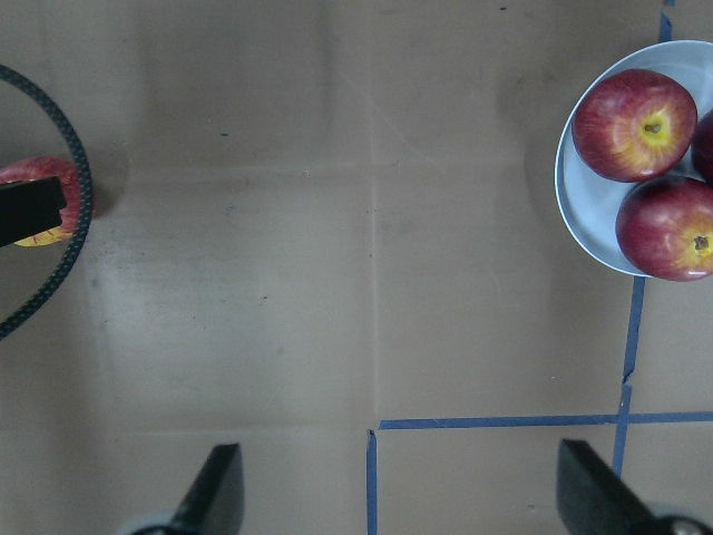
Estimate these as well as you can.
Horizontal direction the apple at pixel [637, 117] must be moved in the image to align with the gripper: left.
In image terms, to be aligned with the gripper, the plate at pixel [591, 200] must travel to the left.
